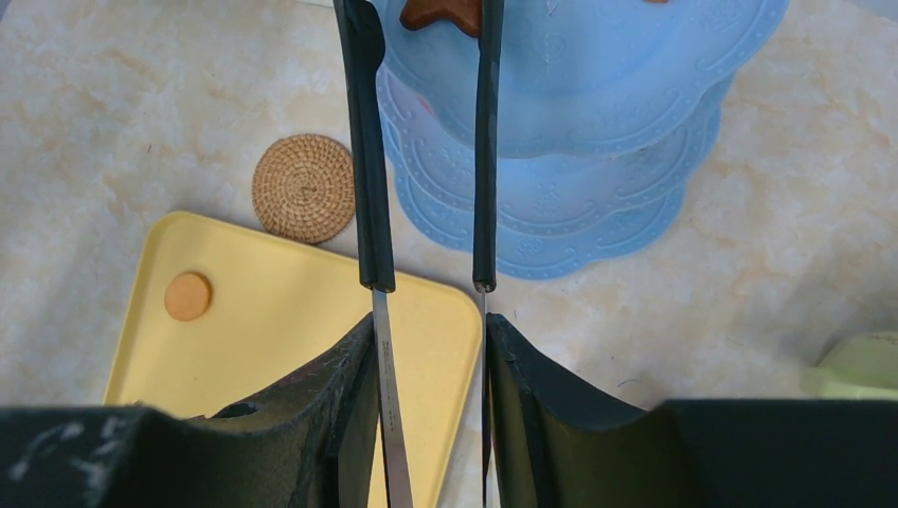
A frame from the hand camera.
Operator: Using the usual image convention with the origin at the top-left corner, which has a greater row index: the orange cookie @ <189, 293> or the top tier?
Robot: The orange cookie
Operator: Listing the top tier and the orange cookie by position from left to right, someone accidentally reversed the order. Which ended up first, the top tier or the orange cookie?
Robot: The top tier
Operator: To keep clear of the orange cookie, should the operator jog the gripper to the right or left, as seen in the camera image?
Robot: Right
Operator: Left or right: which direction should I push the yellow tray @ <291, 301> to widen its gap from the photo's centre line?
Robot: Left
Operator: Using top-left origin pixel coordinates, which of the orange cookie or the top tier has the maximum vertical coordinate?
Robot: The orange cookie
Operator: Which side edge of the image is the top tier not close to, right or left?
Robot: Left
